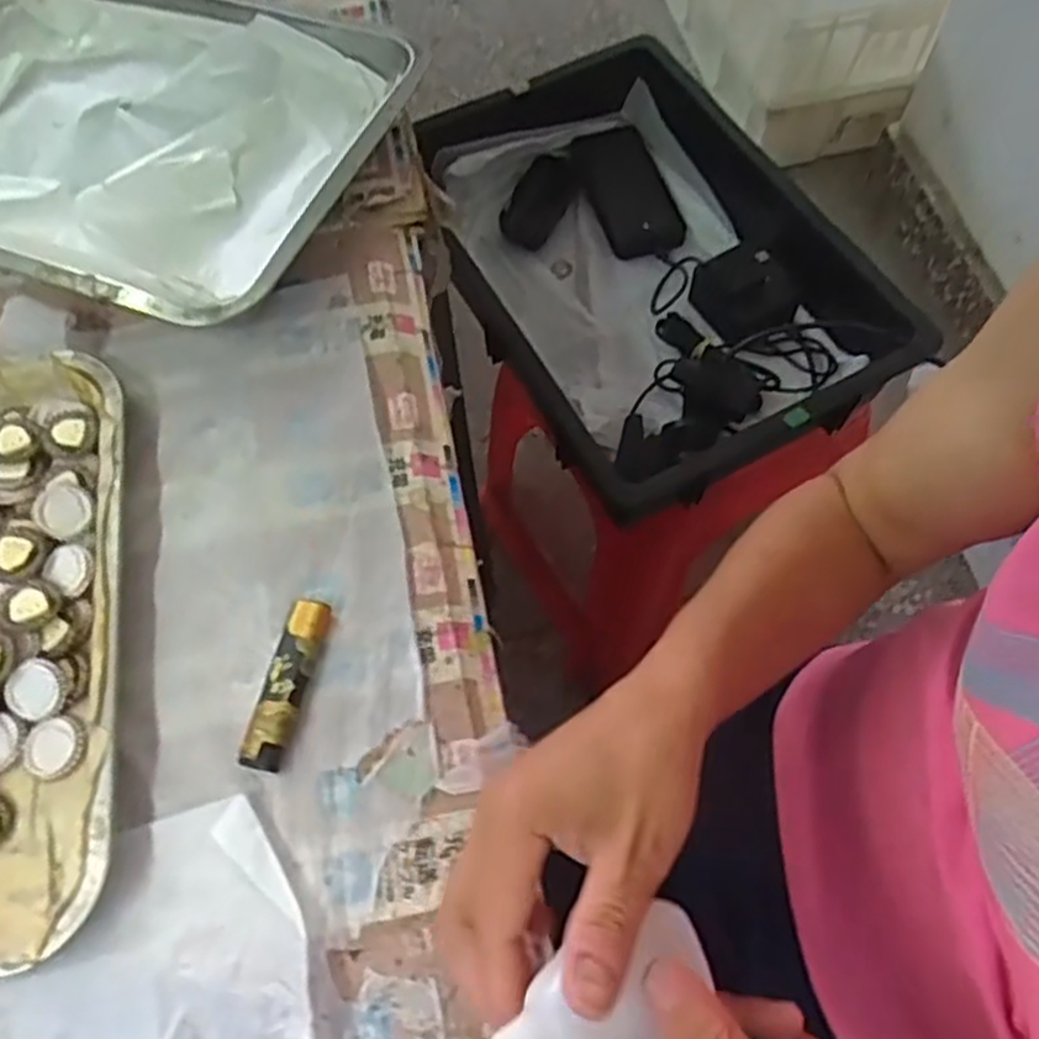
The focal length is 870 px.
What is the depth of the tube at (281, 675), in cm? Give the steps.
Endpoints: (319, 599), (257, 771)
Physical size: about 8.5 cm
Size in pixels = sqrt((319 - 257)^2 + (771 - 599)^2) = 183 px
Distance from the camera = focal length * physical size / size in pixels = 870 * 8.5 / 183 = 40.4 cm
